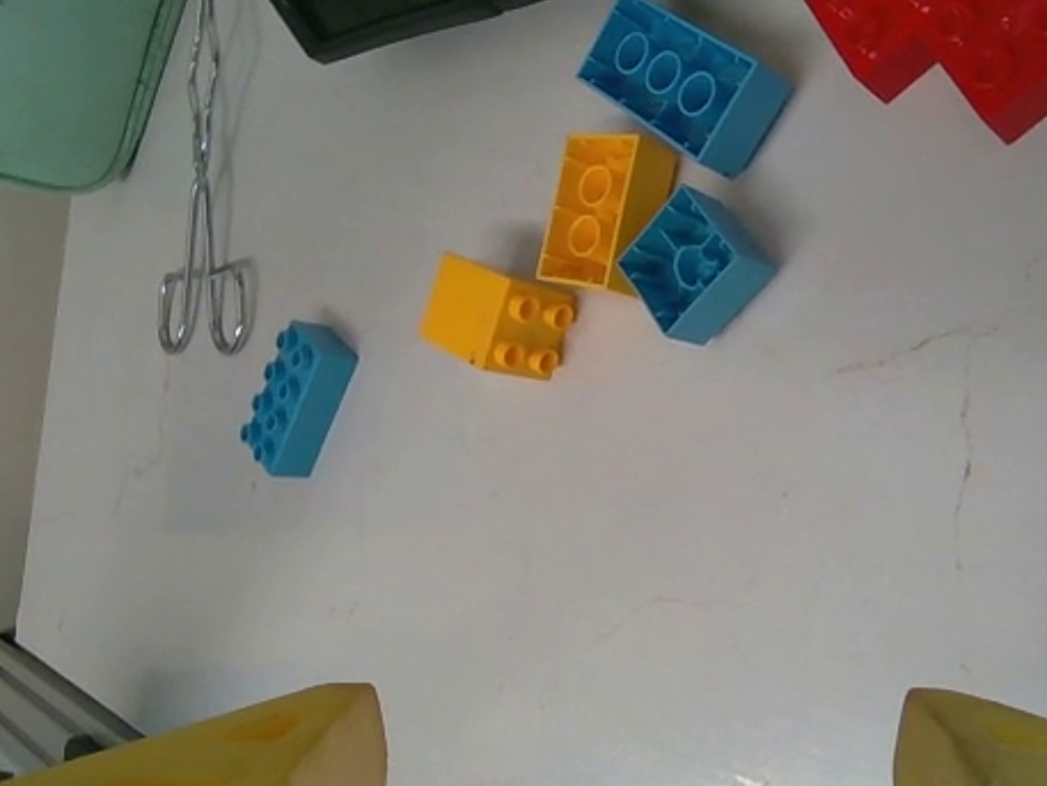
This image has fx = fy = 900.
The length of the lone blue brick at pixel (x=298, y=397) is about 6.9 cm.
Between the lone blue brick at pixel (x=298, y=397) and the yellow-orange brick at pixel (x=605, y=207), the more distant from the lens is the lone blue brick.
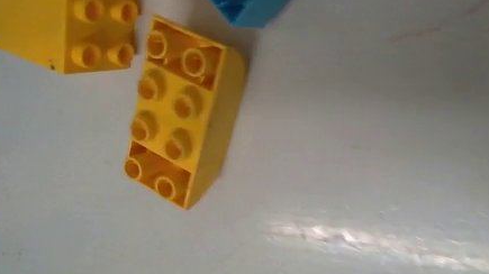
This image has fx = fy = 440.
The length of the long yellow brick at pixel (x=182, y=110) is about 5.9 cm.
